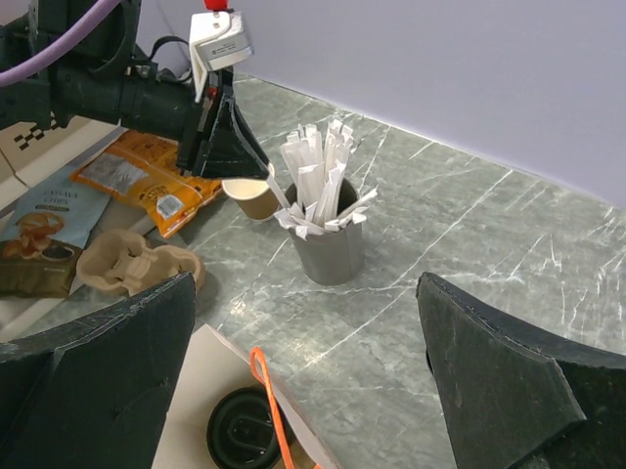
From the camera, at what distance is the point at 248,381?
436mm

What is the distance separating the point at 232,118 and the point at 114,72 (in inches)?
3.98

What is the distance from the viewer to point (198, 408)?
1.373 feet

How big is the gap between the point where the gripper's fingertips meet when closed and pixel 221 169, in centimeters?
28.3

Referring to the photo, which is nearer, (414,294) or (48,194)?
(414,294)

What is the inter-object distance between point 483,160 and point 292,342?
1.524ft

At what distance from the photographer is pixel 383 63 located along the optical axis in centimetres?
66.9

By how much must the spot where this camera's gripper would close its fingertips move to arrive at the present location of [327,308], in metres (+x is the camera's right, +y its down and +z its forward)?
(0.016, 0.099, 0.448)

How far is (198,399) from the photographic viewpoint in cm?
41.0

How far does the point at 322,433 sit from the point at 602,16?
0.61 m

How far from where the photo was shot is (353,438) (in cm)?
50.2

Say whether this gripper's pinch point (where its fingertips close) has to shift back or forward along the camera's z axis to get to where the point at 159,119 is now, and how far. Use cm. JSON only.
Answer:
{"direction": "forward", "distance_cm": 19.7}

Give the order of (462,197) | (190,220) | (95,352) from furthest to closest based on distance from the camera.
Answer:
(190,220)
(462,197)
(95,352)

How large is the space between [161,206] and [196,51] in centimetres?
40.3

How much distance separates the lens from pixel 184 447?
1.233ft

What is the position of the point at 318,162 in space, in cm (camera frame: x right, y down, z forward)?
(-0.2, -8.9, 49.1)

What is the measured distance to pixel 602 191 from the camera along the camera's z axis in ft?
2.02

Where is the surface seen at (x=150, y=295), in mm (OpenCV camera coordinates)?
(-51, 19, 114)

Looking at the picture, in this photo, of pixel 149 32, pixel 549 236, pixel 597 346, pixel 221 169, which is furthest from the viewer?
pixel 149 32

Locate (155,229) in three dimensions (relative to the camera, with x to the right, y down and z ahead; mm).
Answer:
(-309, -6, 718)

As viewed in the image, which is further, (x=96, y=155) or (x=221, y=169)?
(x=96, y=155)

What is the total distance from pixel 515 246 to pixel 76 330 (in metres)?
0.63

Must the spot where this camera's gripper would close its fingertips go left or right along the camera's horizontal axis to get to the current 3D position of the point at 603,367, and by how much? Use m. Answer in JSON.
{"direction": "right", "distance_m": 0.047}

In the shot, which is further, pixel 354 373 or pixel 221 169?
pixel 354 373

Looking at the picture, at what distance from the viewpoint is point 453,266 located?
0.60 metres

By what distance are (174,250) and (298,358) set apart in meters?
0.26

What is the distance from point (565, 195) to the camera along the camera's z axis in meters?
0.64
